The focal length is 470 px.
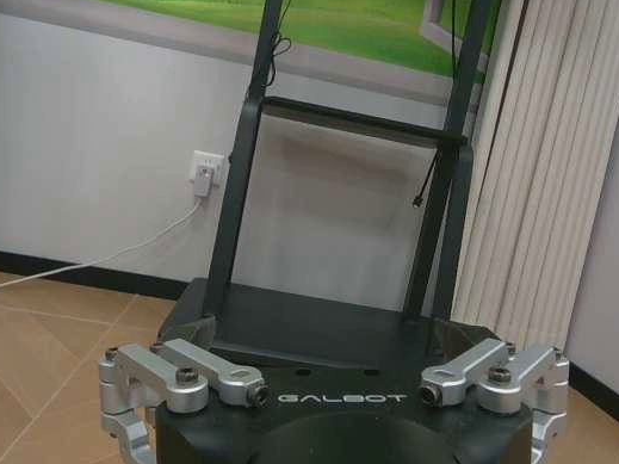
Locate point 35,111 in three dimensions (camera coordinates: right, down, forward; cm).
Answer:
(-73.8, -32.4, 122.7)

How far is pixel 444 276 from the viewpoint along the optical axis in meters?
1.083

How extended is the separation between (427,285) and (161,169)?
826mm

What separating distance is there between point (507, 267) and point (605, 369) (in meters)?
0.346

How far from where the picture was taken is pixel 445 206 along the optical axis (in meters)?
1.245

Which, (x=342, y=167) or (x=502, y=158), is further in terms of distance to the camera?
(x=342, y=167)

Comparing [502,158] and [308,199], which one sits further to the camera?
[308,199]

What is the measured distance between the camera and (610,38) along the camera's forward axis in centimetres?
119.7

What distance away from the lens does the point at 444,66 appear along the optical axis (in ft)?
4.313

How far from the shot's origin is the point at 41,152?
49.07 inches

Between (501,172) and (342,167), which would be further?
(342,167)

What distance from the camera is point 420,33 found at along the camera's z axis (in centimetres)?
129.1

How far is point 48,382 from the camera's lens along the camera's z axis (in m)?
0.823

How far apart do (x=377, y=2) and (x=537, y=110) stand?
1.698ft

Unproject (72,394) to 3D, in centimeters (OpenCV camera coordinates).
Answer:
(-41.1, 28.1, 80.2)

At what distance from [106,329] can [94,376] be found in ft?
0.769

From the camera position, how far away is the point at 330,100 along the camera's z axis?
1295 millimetres

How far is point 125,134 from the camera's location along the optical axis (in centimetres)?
126.1

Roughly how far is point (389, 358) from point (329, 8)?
0.923 metres

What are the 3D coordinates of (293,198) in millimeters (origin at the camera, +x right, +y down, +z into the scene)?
(-45, -96, 1340)

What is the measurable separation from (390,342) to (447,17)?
90.6 cm
